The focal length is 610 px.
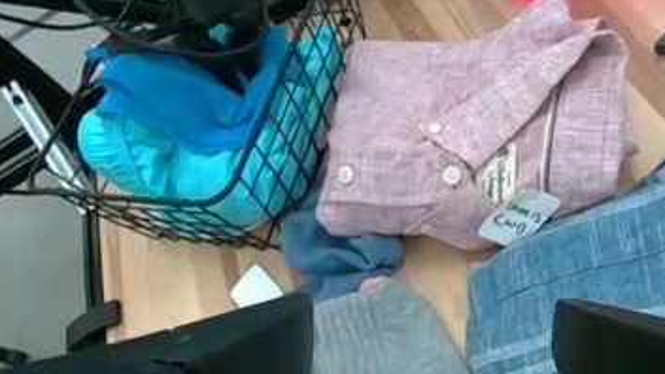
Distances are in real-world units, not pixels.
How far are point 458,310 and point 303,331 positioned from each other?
1.137 ft

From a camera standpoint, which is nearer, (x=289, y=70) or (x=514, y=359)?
(x=514, y=359)

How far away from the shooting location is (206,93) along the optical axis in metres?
0.510

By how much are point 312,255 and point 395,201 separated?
91 mm

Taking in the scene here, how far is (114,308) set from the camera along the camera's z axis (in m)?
0.570

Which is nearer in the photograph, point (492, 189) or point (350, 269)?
point (492, 189)

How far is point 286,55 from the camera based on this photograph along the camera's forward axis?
48.4cm

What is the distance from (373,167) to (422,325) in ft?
0.394

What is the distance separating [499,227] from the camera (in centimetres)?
41.0

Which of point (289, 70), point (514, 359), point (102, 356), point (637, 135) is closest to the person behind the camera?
point (102, 356)

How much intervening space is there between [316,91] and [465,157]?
0.498 ft

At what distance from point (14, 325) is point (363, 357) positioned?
6.121 ft

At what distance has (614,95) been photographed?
0.381m

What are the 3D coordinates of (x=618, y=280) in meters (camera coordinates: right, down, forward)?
(0.169, 0.055, 0.349)

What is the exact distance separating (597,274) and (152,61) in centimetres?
36.5

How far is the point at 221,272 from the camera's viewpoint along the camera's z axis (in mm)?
544

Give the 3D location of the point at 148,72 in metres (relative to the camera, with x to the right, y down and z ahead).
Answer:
(-0.142, -0.088, 0.493)

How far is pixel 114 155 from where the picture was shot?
0.489 m

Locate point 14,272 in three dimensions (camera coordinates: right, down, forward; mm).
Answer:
(-1059, 289, 2107)

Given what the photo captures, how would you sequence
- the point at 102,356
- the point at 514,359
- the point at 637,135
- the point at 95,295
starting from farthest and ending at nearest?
the point at 95,295 → the point at 637,135 → the point at 514,359 → the point at 102,356

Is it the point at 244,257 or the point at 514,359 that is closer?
the point at 514,359

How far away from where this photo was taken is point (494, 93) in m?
0.418

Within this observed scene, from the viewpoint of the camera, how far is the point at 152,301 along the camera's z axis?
563mm
